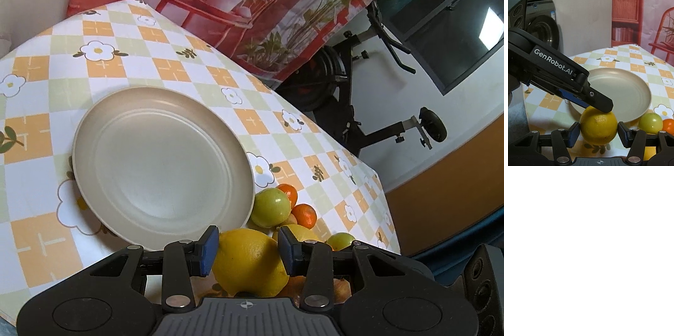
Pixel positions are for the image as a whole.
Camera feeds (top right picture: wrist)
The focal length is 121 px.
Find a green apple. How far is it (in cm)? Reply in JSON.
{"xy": [650, 123], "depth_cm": 19.4}
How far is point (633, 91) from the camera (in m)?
0.307
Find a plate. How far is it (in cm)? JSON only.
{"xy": [637, 89], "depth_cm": 30.7}
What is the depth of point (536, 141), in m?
0.072
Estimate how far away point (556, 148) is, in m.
0.067
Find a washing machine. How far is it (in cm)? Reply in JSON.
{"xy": [546, 28], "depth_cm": 96.7}
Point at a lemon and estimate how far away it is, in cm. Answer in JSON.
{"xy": [599, 128], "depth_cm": 12.7}
